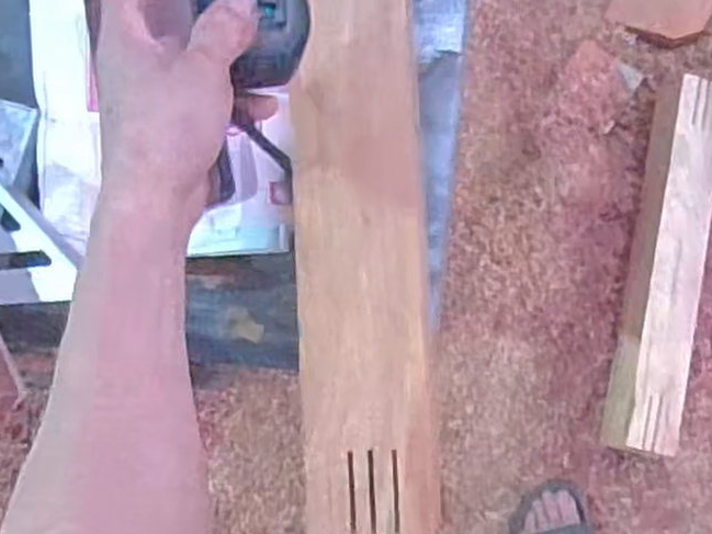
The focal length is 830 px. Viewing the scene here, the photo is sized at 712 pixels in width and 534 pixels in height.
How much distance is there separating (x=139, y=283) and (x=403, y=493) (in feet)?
0.687

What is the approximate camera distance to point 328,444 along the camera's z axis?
0.503 m

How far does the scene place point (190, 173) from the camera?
15.88 inches

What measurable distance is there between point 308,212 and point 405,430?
14.5cm

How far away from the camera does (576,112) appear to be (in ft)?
4.184

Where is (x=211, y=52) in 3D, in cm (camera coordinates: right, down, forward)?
(-7.0, -10.3, 40.9)

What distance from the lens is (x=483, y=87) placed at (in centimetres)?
133.2

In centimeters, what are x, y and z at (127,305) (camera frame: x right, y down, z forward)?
(-10.3, 1.8, 37.9)

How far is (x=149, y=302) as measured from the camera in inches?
15.24

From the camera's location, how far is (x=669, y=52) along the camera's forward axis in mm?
1266

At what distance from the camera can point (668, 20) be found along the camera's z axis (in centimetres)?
130.2

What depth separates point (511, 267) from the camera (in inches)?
48.42

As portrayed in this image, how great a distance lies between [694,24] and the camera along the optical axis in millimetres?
1290

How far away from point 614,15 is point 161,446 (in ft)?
3.829

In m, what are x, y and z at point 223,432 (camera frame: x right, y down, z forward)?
(-0.206, 0.259, 1.289)

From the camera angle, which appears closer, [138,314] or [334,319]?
[138,314]

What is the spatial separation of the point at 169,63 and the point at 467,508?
38.86 inches

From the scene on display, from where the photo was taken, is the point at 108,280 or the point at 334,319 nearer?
the point at 108,280

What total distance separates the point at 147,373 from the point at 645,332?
899 mm

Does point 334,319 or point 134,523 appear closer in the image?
point 134,523

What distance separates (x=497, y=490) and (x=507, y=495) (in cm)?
1.6
